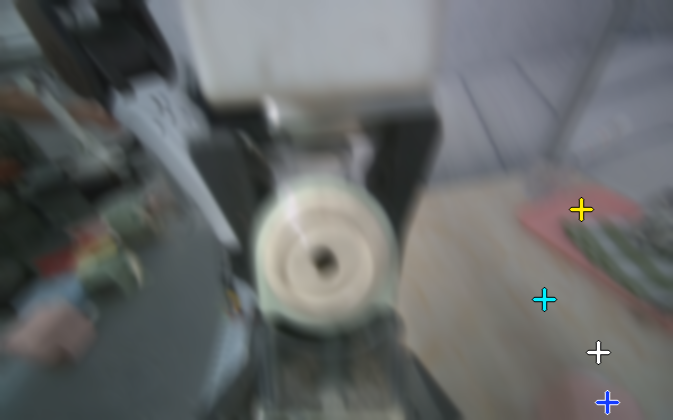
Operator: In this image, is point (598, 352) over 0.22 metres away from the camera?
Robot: Yes.
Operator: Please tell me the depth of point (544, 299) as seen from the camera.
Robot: Roughly 0.361 metres.
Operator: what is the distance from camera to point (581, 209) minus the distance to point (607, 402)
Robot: It's 0.263 metres farther away.
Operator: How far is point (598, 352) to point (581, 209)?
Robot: Roughly 0.295 metres in a straight line.
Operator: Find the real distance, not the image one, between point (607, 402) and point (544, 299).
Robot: Close to 0.175 metres.
